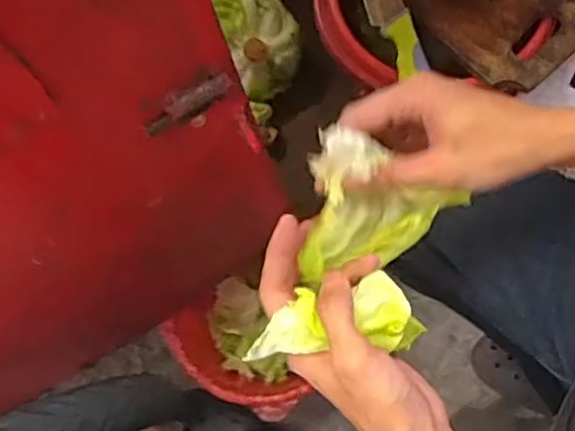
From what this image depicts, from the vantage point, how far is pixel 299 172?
0.91m

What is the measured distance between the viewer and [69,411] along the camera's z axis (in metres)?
0.71

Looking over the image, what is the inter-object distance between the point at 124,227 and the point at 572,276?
384 mm

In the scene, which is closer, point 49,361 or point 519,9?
point 519,9

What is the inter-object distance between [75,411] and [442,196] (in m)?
0.48

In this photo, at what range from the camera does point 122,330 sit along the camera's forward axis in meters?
0.82

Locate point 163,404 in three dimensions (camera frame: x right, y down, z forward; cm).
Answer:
(-14.5, 22.8, 80.3)

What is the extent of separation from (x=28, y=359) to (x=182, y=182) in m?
0.30

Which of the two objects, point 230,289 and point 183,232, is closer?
point 183,232

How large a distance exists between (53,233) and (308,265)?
21.7 centimetres

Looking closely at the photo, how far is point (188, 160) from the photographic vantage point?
22.00 inches

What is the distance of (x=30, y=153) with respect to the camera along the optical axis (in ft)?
1.41

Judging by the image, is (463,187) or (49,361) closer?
(463,187)

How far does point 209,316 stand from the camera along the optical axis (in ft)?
3.27

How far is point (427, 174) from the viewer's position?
41.4 cm

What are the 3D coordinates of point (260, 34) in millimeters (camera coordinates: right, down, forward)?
(-30, -225, 866)

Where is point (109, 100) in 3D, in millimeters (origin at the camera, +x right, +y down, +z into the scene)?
(-109, -70, 437)

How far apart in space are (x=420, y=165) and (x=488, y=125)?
4.7cm

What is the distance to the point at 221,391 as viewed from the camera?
2.813 feet

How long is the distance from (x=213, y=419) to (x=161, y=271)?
403mm

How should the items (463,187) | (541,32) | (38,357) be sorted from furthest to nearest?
1. (38,357)
2. (541,32)
3. (463,187)

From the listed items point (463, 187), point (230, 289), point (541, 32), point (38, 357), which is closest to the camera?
point (463, 187)

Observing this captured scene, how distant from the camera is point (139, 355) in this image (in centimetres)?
115.9
